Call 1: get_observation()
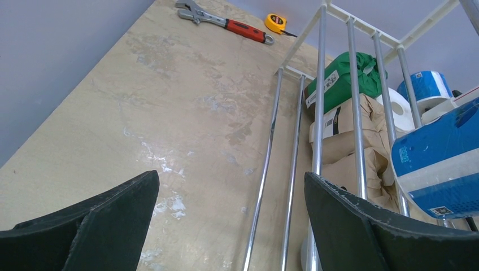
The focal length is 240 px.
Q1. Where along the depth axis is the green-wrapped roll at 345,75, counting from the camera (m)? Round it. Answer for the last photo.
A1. 0.43 m

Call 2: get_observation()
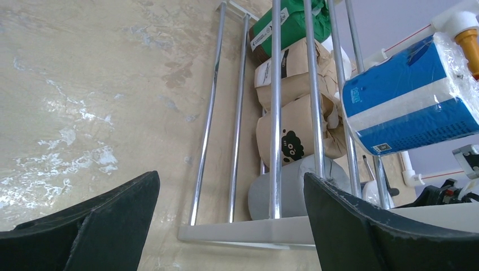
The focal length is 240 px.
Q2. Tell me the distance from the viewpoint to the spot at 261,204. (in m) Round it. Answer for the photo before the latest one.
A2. 0.42 m

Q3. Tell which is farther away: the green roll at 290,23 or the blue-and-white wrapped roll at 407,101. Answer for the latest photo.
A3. the green roll

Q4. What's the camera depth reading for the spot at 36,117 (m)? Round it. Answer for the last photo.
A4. 0.28 m

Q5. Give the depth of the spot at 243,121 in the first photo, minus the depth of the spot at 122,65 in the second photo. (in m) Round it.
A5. 0.13 m

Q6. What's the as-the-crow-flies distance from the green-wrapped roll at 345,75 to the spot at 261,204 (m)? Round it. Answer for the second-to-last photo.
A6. 0.27 m

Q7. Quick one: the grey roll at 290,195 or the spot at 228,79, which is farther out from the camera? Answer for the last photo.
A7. the spot at 228,79

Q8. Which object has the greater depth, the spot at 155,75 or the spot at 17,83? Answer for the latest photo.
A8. the spot at 155,75

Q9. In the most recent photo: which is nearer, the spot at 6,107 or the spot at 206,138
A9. the spot at 6,107

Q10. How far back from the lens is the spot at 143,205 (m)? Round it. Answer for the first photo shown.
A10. 0.12 m

